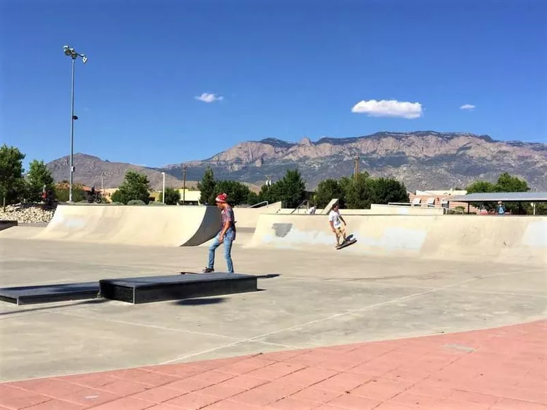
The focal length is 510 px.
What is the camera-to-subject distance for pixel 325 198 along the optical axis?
258ft

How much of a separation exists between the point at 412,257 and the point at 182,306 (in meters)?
9.03

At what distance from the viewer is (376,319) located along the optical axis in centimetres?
638

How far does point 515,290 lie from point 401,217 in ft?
23.3

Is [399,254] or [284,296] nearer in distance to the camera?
[284,296]

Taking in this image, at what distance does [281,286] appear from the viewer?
9.09m

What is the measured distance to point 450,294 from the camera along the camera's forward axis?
8322 mm

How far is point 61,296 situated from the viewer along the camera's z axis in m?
7.07

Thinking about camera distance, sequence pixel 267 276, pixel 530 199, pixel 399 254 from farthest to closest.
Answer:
pixel 530 199
pixel 399 254
pixel 267 276

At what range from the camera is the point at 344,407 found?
3412 millimetres

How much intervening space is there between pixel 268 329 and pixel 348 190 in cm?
6586

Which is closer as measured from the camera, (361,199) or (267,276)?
(267,276)

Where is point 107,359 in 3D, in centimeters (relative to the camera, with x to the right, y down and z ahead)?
(-146, 136, 447)

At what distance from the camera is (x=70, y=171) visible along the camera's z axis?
31820 millimetres

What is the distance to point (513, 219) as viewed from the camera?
13817 mm

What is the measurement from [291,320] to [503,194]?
39.0 meters

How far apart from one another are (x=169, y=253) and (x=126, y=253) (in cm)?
128

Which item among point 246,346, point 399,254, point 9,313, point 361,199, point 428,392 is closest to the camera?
point 428,392

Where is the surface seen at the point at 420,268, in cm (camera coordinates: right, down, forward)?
(344, 150, 1190)

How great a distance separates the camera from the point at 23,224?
35301 millimetres

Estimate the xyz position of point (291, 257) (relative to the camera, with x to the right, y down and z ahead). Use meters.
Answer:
(0.52, 1.51, 14.68)

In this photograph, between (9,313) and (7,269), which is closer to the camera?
(9,313)

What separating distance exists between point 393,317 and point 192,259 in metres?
8.51
